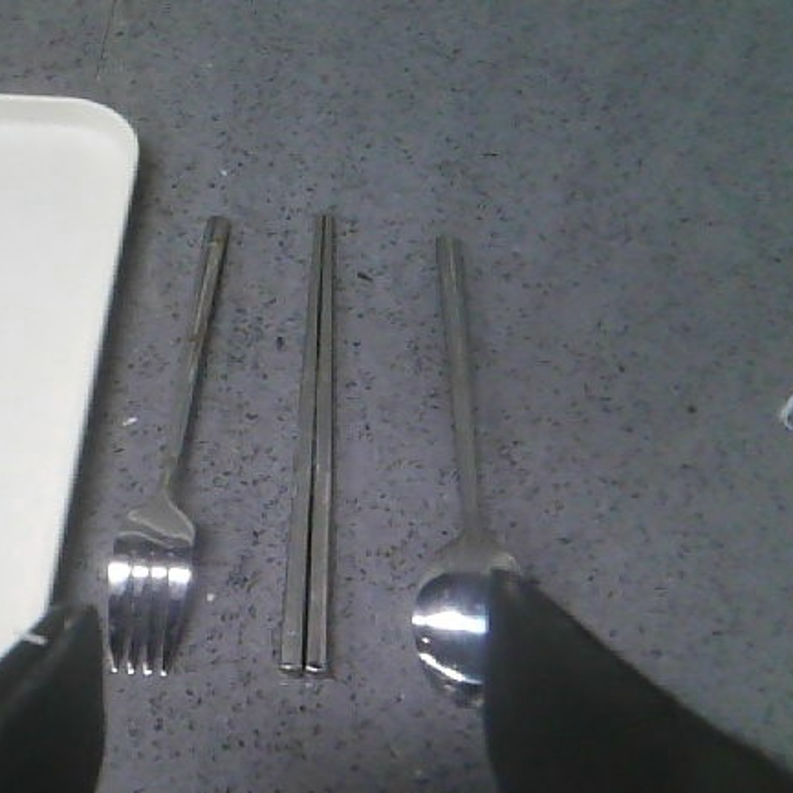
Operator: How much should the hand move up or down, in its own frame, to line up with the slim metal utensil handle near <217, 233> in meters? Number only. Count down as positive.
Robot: -0.014
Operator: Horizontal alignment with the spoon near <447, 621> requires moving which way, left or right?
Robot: right
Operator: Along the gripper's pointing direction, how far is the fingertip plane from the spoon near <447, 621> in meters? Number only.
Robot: 0.134
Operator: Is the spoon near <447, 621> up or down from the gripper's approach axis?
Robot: down
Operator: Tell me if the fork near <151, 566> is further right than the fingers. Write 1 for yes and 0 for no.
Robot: 0
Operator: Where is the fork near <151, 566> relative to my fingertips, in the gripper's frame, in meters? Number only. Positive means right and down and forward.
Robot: (-0.045, 0.070, 0.148)
